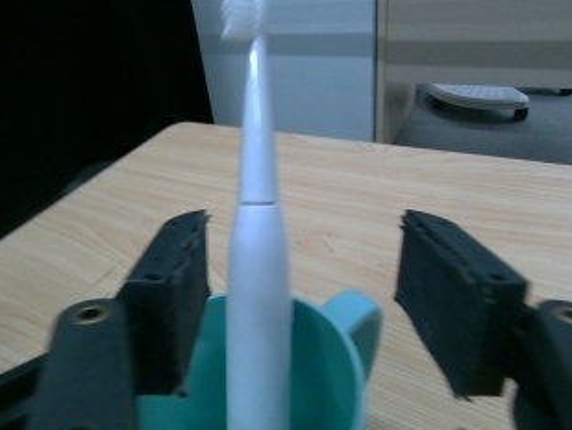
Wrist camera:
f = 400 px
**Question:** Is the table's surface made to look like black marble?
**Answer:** No, the table has a light wood-grain surface.

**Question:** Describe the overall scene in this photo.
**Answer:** A wrist or hand-held camera looks past two black gripper jaws at a light wood-grain table. Between the jaws, a white electric toothbrush stands upright in a teal cup with a handle. Behind the table are pale panels, a dark area on the left, and a light-coloured object on the grey floor at the upper right.

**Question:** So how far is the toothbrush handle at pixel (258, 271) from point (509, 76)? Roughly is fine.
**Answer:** 138 cm

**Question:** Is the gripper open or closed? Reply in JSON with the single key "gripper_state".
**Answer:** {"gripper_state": "open"}

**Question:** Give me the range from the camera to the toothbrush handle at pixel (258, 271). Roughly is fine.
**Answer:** 14 cm

